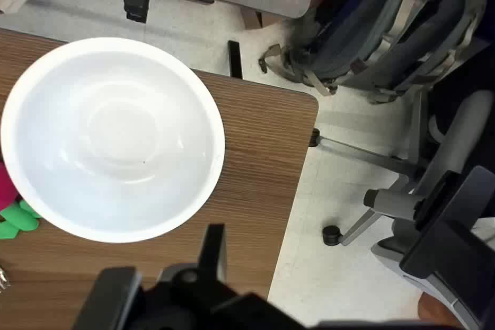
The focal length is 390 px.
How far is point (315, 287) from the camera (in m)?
1.435
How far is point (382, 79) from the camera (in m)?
1.096
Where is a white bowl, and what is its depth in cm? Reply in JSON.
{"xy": [113, 134], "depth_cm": 43.9}
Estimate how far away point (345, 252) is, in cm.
140.8
